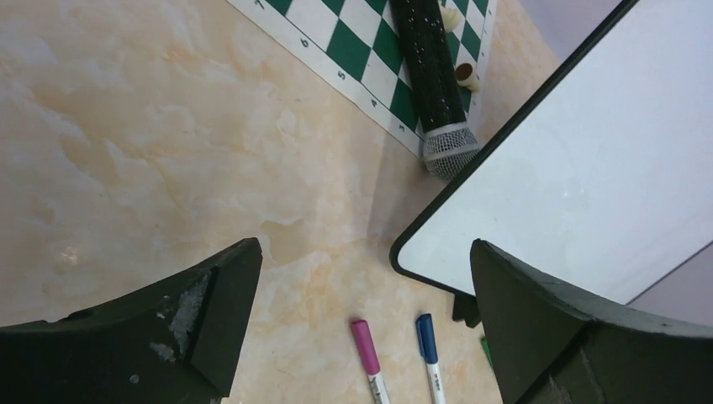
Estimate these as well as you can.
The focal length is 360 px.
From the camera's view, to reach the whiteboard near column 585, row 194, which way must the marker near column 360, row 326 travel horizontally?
right
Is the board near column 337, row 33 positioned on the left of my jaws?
yes
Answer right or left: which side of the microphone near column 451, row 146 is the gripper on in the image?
left
